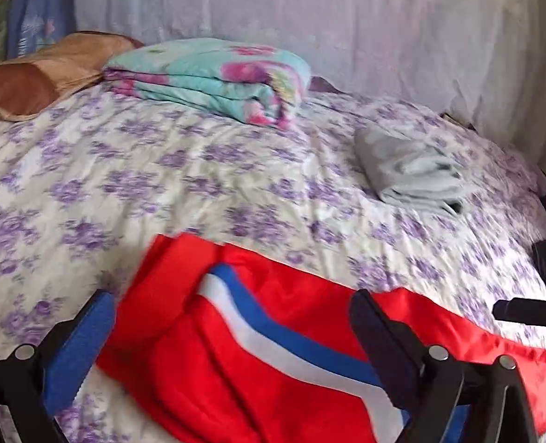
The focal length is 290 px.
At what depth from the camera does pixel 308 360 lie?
19.5 cm

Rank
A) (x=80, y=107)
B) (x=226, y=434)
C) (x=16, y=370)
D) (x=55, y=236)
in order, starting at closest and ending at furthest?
(x=16, y=370)
(x=226, y=434)
(x=55, y=236)
(x=80, y=107)

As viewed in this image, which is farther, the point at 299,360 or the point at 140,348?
the point at 299,360

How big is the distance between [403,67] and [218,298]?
0.91 m

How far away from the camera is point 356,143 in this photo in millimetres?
581

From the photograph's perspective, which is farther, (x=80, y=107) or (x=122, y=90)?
(x=122, y=90)

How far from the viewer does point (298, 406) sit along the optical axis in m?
0.16

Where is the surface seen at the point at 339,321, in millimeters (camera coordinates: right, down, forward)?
(58, 84, 228)

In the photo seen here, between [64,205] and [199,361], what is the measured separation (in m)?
0.22

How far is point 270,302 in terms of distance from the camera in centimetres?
20.9

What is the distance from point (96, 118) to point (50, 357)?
0.48 meters

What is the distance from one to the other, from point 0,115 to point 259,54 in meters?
0.63

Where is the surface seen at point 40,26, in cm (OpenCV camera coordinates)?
(-99.0, -87.8, 71.1)

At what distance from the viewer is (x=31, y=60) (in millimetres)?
381

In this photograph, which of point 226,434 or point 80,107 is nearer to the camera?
point 226,434

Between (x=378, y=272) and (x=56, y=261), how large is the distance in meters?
0.33

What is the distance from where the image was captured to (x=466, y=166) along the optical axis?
2.388ft

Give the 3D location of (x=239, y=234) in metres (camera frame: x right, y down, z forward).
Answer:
(-0.033, 0.012, 0.280)

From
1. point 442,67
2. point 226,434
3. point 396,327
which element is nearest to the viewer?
point 396,327

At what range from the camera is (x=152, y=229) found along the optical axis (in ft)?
0.84

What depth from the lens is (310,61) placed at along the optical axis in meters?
0.82

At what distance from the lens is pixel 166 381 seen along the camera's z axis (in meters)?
0.12

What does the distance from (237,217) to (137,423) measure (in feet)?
0.72
